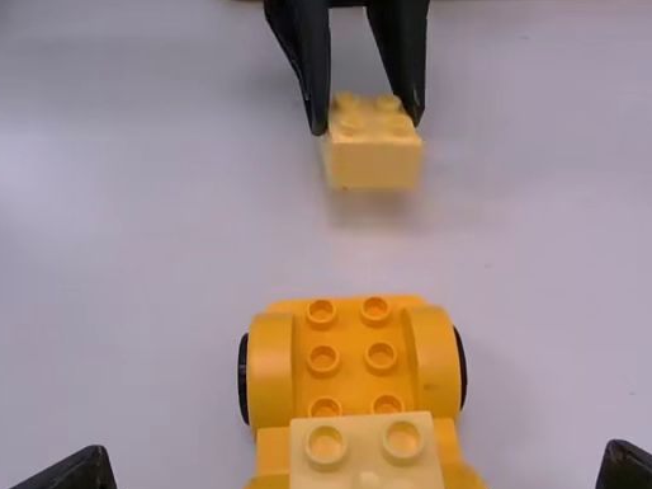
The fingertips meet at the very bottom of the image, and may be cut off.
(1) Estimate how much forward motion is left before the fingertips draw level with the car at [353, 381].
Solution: Looks like 4.2 centimeters.
